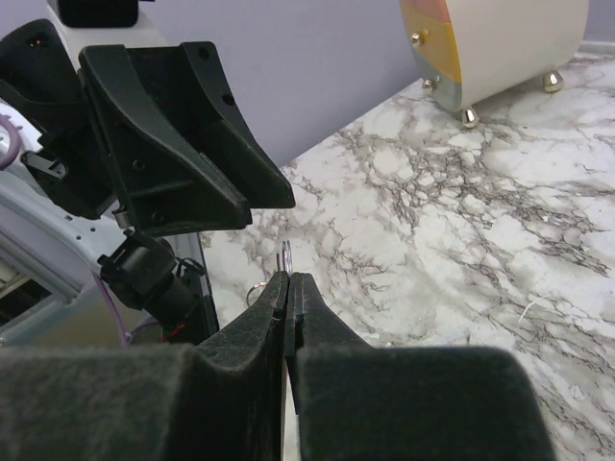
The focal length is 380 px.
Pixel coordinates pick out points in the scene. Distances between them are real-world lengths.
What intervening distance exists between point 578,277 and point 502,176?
0.18m

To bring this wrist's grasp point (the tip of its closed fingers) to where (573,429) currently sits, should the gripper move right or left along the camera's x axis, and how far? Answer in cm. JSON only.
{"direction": "right", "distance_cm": 20.0}

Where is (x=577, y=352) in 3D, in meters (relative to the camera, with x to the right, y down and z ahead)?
(0.220, 0.099, 0.308)

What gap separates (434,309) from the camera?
39.4cm

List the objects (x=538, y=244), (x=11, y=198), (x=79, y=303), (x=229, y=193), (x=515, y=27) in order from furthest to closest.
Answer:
(x=79, y=303) > (x=515, y=27) > (x=11, y=198) > (x=538, y=244) > (x=229, y=193)

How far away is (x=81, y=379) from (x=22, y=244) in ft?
2.74

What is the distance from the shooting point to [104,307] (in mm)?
689

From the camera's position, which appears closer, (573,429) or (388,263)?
(573,429)

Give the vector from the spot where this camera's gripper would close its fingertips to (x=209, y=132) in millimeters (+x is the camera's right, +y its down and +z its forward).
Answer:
(-51, -76, 68)

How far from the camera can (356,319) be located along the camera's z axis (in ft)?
1.41

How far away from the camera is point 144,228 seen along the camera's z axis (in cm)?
20.8

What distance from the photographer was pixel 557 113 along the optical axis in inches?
20.57

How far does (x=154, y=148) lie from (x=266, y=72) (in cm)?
58.8

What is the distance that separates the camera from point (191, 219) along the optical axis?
19.6cm

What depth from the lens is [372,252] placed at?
493mm

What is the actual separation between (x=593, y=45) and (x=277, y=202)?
0.69 metres

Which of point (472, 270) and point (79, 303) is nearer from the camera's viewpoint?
point (472, 270)

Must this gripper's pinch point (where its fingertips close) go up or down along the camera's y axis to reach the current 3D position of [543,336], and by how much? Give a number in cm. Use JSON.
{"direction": "down", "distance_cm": 7.3}

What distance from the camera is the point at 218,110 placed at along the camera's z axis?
0.21 meters

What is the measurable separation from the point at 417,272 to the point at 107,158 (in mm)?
342

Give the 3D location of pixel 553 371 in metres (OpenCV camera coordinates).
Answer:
(0.200, 0.114, 0.306)

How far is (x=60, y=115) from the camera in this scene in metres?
0.25

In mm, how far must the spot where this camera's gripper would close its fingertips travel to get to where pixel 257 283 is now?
408

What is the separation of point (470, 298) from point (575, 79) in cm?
41.6

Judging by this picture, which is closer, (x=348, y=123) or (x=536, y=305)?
(x=536, y=305)

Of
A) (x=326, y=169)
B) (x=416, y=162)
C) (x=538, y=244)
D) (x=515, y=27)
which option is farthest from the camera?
(x=326, y=169)

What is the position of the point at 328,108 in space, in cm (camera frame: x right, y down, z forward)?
(4.0, -26.1, 79.4)
